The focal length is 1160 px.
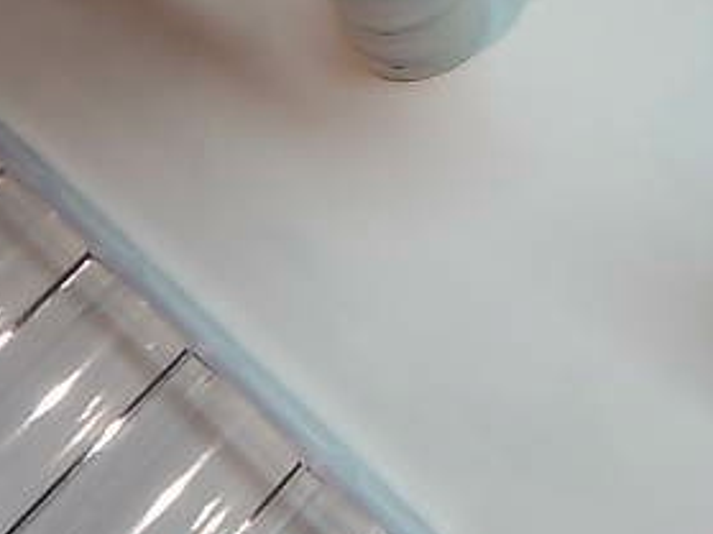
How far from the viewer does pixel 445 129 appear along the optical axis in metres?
0.288

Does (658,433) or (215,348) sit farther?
(215,348)

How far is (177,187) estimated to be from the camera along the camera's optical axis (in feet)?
1.014

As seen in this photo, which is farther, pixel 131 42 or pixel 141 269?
pixel 131 42

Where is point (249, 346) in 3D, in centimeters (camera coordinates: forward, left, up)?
(28.1, 2.5, -1.8)

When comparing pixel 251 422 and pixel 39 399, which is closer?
pixel 251 422

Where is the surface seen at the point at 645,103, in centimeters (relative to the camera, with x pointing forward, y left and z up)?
(27.2, -6.9, 3.9)

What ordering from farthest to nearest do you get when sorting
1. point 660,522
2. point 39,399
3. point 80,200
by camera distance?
1. point 80,200
2. point 39,399
3. point 660,522

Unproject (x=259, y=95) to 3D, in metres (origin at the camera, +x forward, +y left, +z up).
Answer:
(0.314, 0.026, 0.046)

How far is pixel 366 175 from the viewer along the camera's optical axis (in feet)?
0.954

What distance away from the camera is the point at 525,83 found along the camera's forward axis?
286mm

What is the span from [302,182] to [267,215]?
1.2 cm

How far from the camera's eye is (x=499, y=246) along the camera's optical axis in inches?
10.61

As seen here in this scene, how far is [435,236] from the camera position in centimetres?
27.6

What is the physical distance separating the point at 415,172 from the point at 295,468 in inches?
2.98

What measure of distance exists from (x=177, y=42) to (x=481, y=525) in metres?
0.165

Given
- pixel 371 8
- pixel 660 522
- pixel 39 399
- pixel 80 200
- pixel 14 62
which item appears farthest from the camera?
pixel 14 62

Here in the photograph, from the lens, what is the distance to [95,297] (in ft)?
0.991

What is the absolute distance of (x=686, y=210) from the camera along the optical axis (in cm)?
25.7

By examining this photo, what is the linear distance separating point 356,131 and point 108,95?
0.253ft

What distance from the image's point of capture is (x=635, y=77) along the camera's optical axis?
276mm

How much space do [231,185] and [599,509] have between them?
126 millimetres

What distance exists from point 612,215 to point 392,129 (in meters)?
0.063
